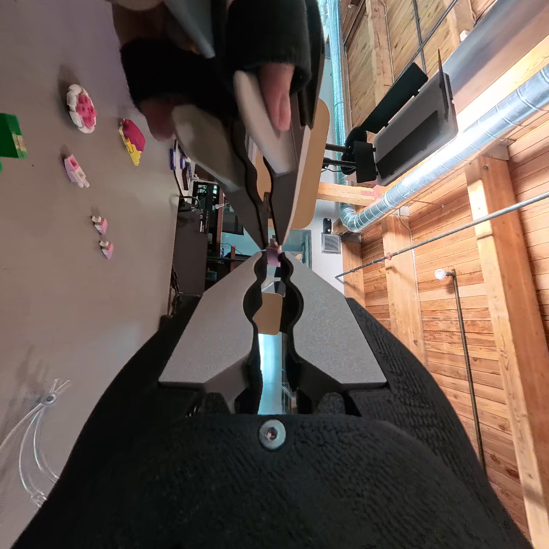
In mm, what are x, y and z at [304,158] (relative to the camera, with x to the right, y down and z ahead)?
(16, -63, 126)

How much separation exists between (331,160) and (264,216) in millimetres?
850

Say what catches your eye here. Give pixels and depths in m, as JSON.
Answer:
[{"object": "grey table", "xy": [59, 297], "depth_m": 0.162}, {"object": "black fingerless glove", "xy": [267, 35], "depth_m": 0.083}, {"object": "green block", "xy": [12, 136], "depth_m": 0.095}, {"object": "white-and-pink round brick flower", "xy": [81, 108], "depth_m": 0.160}]

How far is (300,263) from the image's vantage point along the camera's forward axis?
0.389ft

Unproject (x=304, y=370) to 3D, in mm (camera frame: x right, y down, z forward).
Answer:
(9, 29, 69)

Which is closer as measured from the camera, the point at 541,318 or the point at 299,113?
the point at 299,113

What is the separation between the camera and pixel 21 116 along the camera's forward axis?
0.125m

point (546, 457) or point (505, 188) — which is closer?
point (546, 457)

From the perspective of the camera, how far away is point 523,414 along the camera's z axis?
69.28 inches

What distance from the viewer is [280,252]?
0.449 feet

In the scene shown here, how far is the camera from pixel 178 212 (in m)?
0.617

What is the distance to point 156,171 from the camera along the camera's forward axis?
0.360 meters

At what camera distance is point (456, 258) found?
2714mm

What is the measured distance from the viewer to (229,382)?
6.8 cm

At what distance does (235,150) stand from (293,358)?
4.62 inches

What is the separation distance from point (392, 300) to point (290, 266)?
11.328 feet

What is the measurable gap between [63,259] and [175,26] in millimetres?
158
